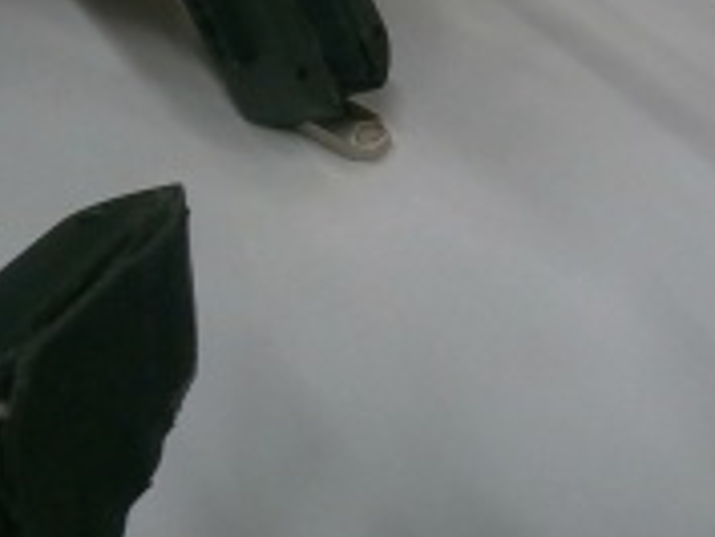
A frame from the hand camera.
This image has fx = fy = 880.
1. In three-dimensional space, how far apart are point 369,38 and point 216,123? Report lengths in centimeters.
3.9cm
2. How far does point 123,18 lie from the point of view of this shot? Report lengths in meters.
0.223m
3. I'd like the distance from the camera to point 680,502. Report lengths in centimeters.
14.0cm
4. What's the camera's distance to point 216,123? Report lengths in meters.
0.198m
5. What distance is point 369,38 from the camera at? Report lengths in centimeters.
18.9cm
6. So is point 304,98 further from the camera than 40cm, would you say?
no
